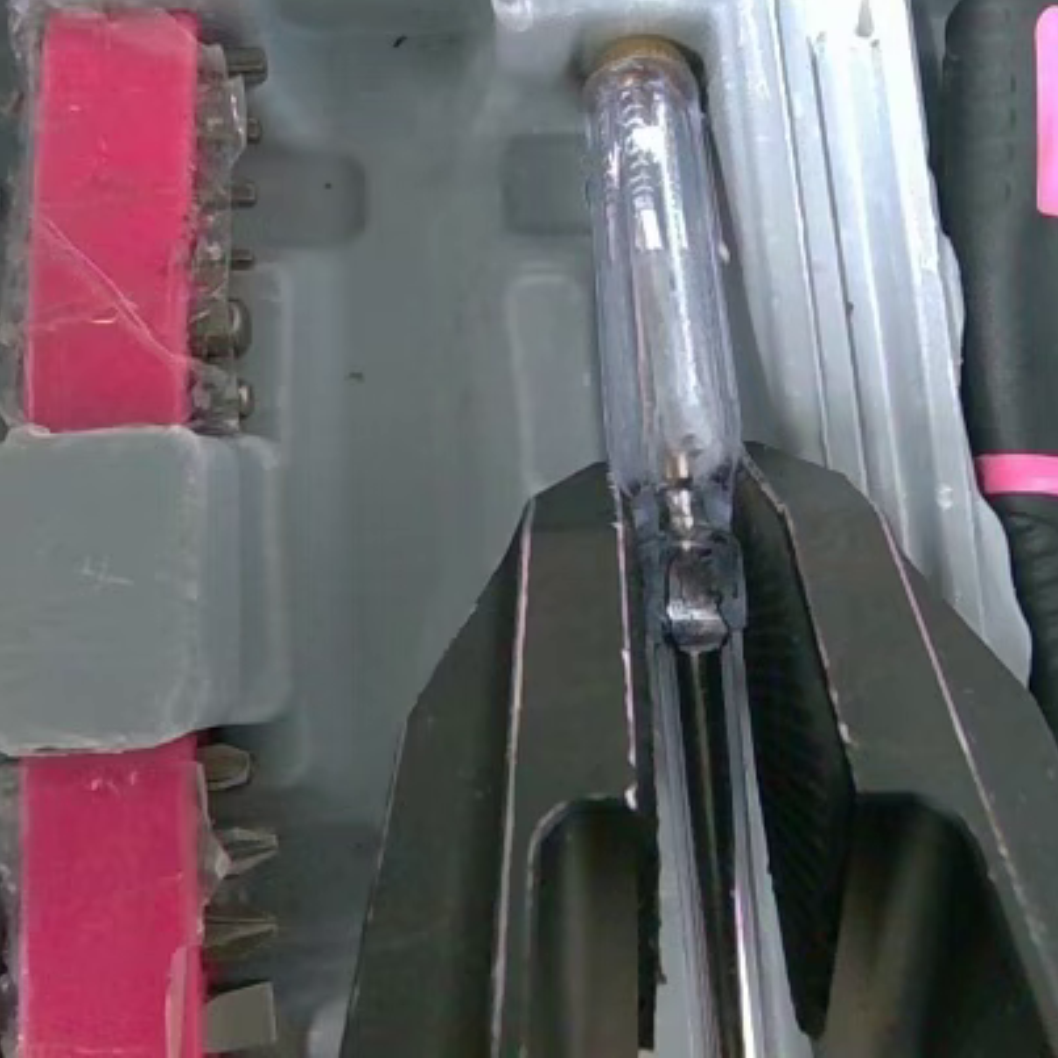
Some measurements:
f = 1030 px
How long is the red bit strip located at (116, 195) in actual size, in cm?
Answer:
4.4 centimeters.
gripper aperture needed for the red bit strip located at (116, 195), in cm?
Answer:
1.6 centimeters.
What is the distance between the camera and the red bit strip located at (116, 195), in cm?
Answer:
10.5 centimeters.
